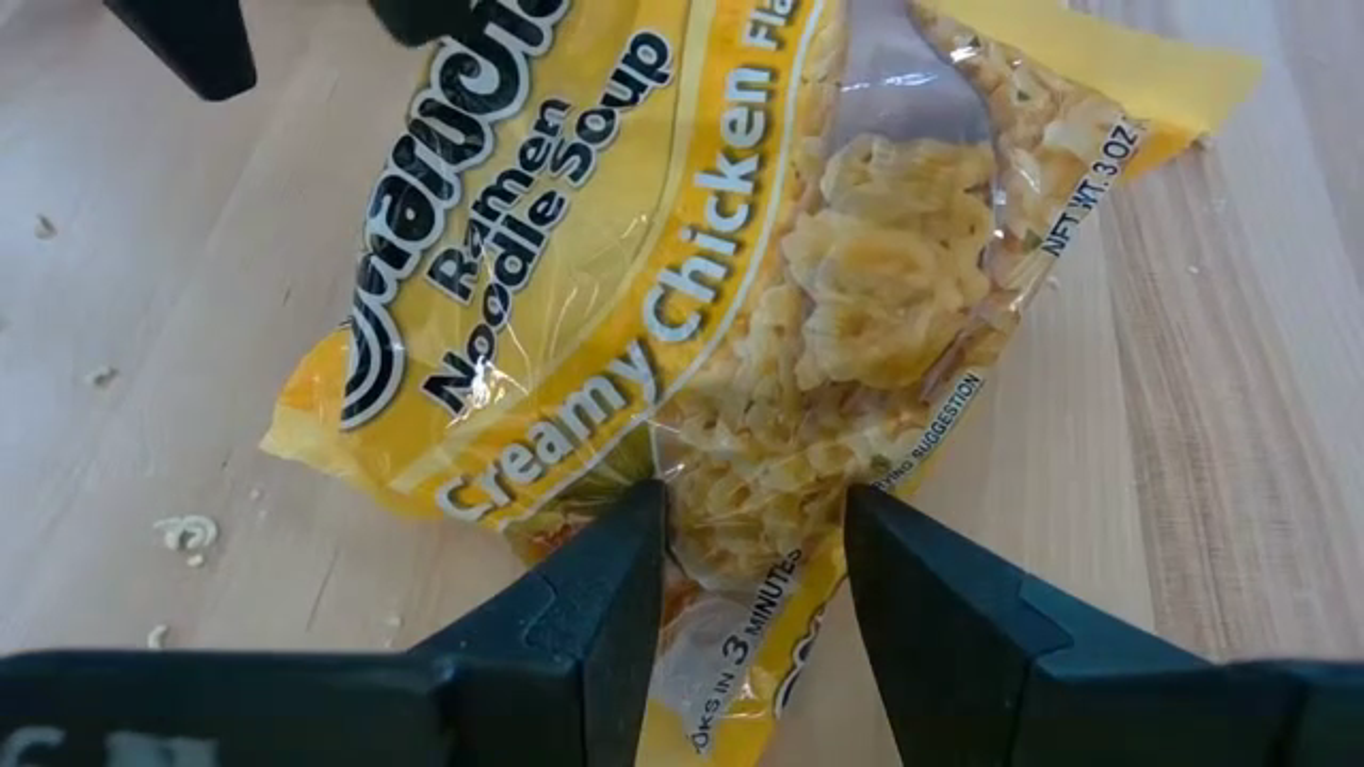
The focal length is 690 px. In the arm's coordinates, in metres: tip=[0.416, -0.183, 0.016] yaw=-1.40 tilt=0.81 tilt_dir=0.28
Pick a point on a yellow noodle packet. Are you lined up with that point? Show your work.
Yellow noodle packet: at (693, 290)
Where the gripper would land, going straight down: (751, 510)
Gap right in the image ~ -0.006 m
Gap up in the image ~ 0.025 m
Image right, in the arm's axes = (cos(yaw), sin(yaw)) = (cos(-1.40), sin(-1.40)) = (0.170, -0.985)
Image up, in the arm's axes = (-sin(yaw), cos(yaw)) = (0.985, 0.170)
Move = gap right * image right + gap up * image up = -0.006 * (0.170, -0.985) + 0.025 * (0.985, 0.170) = (0.024, 0.010) m
New position = tip + move = (0.416, -0.183) + (0.024, 0.010) = (0.440, -0.173) m
Distance to move = sqrt(0.024**2 + 0.010**2) = 0.026 m
Lined up (within 0.02 m)? 0.026 >= 0.02, so no
